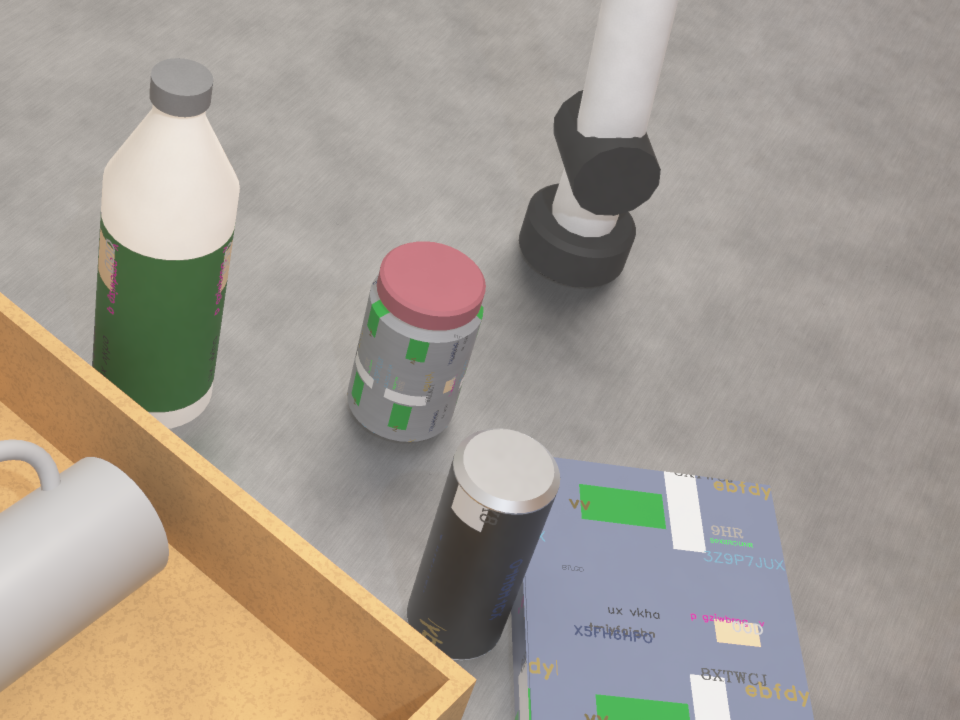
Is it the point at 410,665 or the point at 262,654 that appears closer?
the point at 410,665

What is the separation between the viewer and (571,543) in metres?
0.866

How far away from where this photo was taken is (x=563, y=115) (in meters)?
1.021

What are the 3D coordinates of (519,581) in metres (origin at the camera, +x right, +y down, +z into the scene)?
(0.020, 0.112, 0.796)

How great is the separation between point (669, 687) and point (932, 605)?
0.208 m

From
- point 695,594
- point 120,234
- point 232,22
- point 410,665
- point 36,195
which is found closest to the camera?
point 410,665

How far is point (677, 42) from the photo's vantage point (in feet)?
4.266

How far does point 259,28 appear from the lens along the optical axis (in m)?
1.188

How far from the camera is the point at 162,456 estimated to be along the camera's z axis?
31.54 inches

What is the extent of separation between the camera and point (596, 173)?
39.04 inches

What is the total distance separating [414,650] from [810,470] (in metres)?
0.350

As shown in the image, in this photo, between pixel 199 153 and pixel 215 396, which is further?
pixel 215 396

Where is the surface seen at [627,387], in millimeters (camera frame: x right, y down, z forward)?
(94, 18, 1004)

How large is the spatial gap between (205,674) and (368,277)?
0.322 meters

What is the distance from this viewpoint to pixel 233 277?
997 millimetres

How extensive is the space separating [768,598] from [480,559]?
0.193 metres

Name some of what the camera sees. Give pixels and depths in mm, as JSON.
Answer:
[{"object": "can", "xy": [482, 540], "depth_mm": 757}]

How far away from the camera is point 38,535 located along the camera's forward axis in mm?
743
